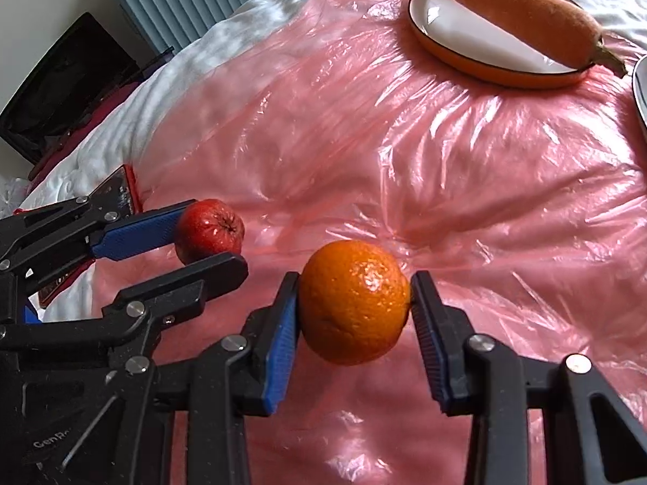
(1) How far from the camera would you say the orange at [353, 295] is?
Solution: 4 in
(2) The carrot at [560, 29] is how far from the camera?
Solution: 7 in
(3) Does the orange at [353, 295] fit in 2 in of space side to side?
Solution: yes
